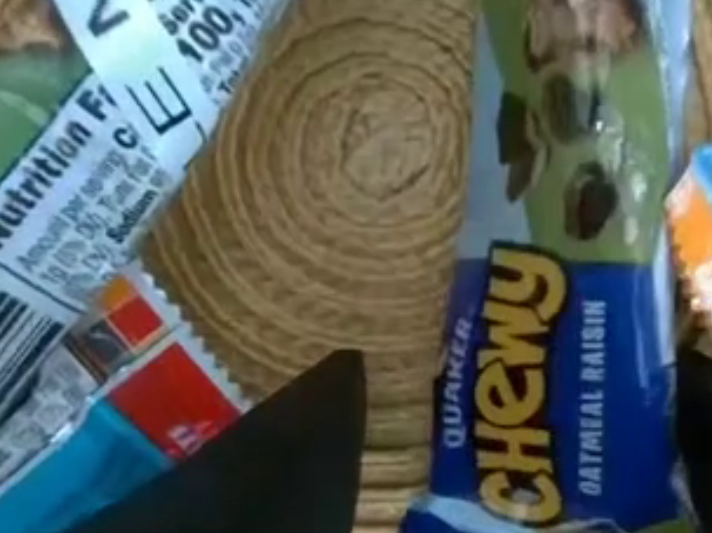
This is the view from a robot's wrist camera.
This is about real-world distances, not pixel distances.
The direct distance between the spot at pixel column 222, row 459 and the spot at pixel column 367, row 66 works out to 6.2 centimetres.
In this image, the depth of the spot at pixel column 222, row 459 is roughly 7.4 centimetres.
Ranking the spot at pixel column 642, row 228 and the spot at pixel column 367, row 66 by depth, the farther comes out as the spot at pixel column 367, row 66.
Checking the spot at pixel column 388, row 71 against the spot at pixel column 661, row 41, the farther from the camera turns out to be the spot at pixel column 388, row 71.
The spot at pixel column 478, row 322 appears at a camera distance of 9.2 centimetres.
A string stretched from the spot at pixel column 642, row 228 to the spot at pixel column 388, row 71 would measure 4.6 centimetres.
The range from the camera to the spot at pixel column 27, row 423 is 9.4 centimetres.
